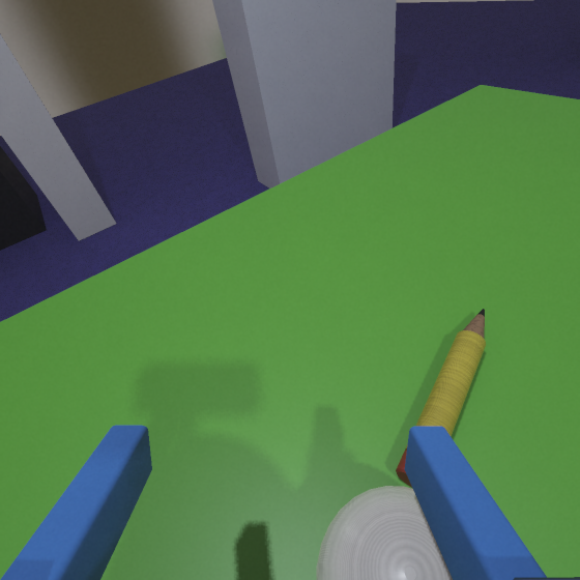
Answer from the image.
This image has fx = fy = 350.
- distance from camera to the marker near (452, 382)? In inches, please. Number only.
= 8.0
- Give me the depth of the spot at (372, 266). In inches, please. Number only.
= 12.2
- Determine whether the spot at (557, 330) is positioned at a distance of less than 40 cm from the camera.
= yep
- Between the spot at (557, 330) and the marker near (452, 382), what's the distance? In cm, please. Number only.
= 9.4
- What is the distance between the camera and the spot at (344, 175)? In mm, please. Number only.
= 429
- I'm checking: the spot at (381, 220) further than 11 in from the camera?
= yep
